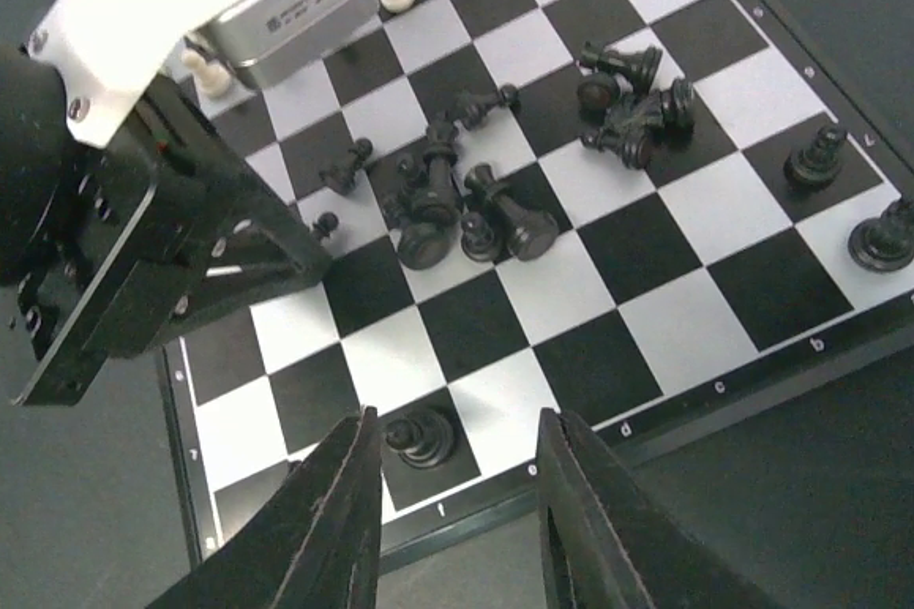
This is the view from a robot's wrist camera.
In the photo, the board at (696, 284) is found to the right of the gripper.
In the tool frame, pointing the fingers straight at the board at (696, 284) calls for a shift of 7.9 cm right and 3.2 cm down.
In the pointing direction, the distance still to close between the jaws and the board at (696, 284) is 10.3 cm.
